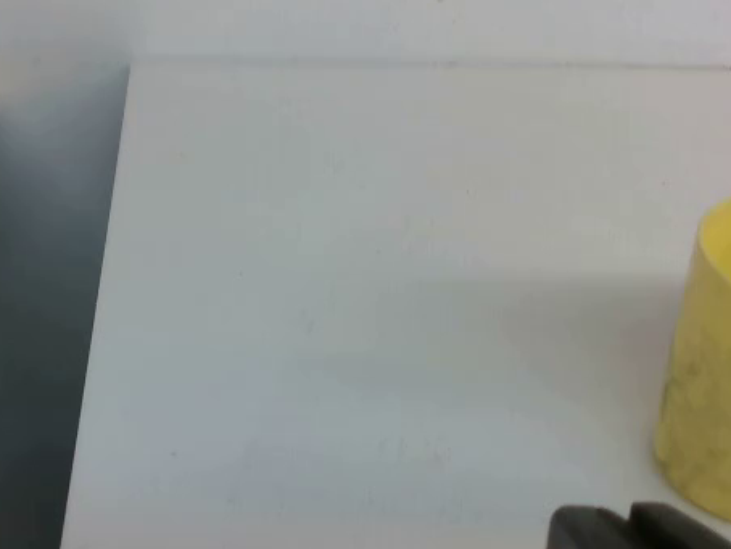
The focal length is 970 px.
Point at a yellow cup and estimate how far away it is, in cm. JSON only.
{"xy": [709, 427], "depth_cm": 29.9}
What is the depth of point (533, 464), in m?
0.34
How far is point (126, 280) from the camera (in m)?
0.41
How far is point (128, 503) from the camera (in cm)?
31.7
